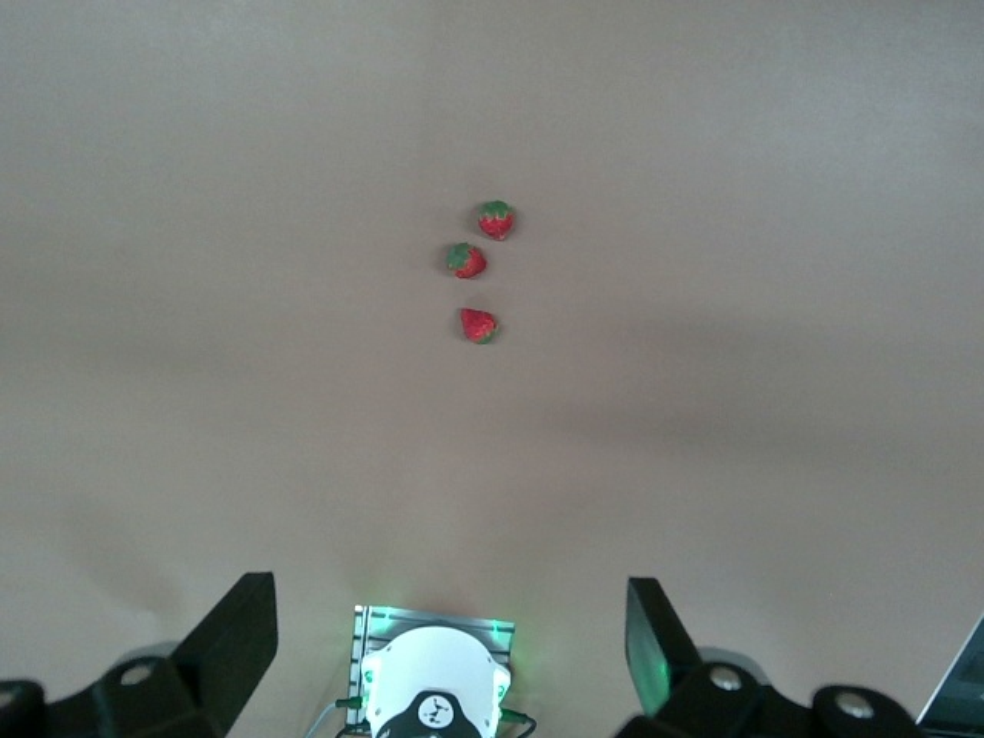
[INFO] the red strawberry near x=466, y=260 offset from fingertips along pointing direction: 40.5 cm
[INFO] tool-frame up/down offset to the red strawberry near x=466, y=260: up: 11.6 cm
